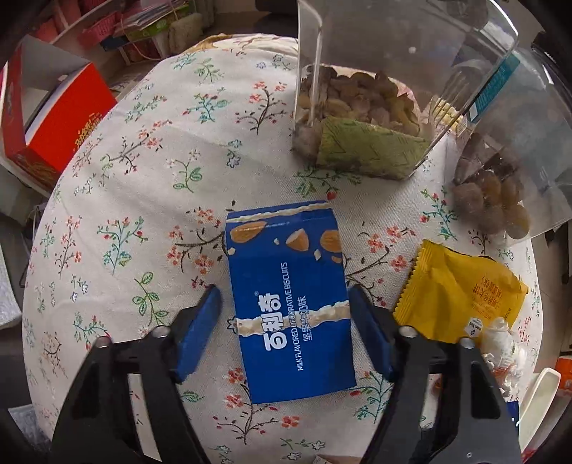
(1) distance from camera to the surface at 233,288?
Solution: About 10.0 cm
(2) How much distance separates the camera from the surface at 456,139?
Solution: About 13.3 cm
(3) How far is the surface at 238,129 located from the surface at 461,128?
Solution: About 18.5 cm
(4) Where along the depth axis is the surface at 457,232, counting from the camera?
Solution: About 12.4 cm
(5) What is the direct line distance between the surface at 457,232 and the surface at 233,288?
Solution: About 15.3 cm
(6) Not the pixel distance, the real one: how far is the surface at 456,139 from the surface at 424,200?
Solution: About 7.5 cm
